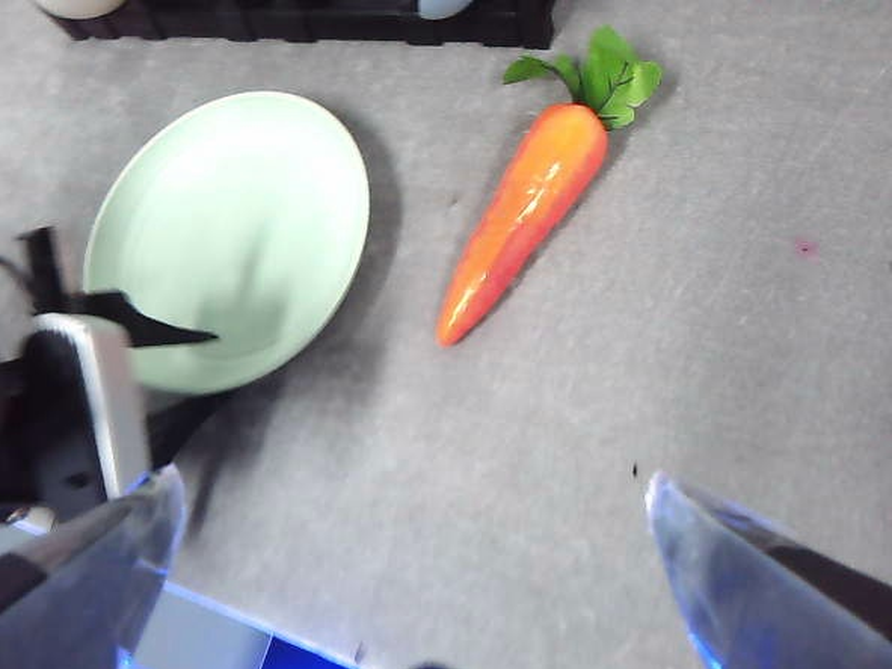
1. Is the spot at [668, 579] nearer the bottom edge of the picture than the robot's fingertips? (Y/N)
Y
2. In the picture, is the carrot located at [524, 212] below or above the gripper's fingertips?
above
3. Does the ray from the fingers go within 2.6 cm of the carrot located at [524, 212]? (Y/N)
N
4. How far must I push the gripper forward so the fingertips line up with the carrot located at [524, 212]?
235 mm
